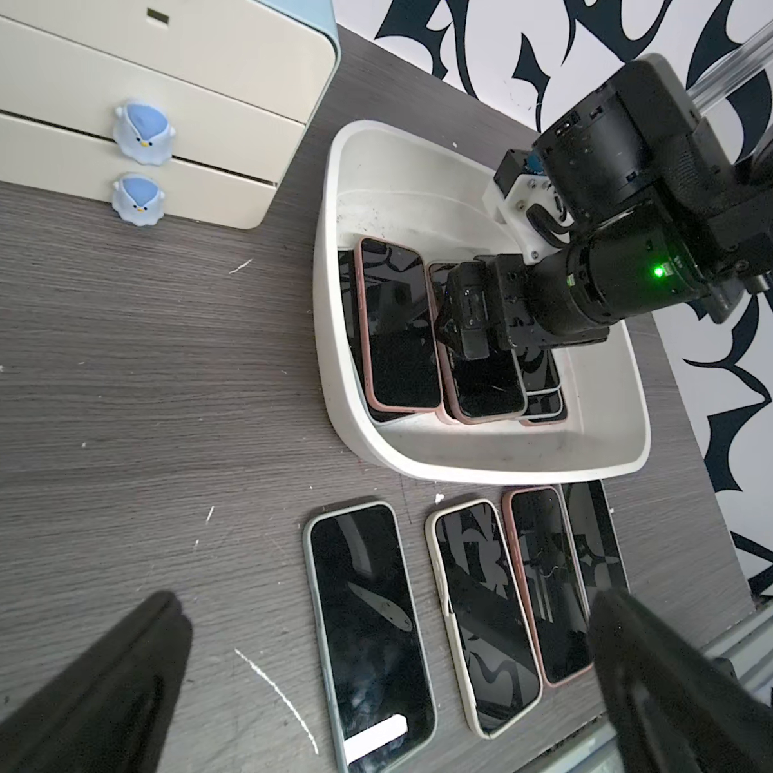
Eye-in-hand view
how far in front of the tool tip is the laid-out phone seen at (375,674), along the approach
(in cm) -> 11.0 cm
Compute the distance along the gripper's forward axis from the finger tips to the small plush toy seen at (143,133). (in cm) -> 20.1 cm
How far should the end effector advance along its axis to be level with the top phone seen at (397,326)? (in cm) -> 28.9 cm
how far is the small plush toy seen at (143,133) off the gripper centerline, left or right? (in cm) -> Left by 12.7 cm
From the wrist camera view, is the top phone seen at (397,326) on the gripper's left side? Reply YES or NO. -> NO
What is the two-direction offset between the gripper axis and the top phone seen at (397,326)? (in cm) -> Right by 1.6 cm, down by 4.7 cm
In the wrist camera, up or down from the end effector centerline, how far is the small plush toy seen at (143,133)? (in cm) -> Up by 9.1 cm
